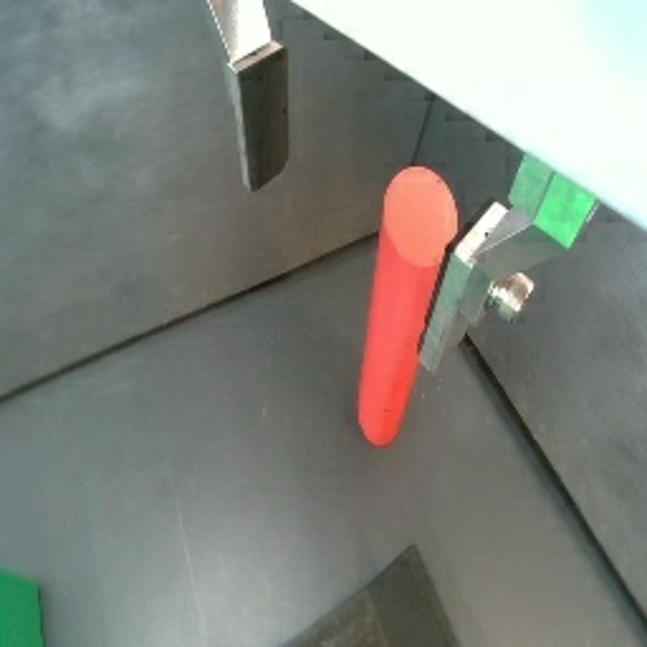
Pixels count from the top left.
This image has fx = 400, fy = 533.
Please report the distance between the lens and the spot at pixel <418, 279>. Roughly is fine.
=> About 0.18 metres
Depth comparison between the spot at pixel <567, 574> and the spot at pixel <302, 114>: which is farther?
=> The spot at pixel <302, 114>
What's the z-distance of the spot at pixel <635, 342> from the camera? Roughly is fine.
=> About 0.26 metres
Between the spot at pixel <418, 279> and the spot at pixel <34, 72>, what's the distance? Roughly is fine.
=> About 0.30 metres
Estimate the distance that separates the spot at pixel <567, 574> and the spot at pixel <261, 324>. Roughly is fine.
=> About 0.26 metres
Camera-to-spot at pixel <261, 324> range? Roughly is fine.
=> About 0.35 metres
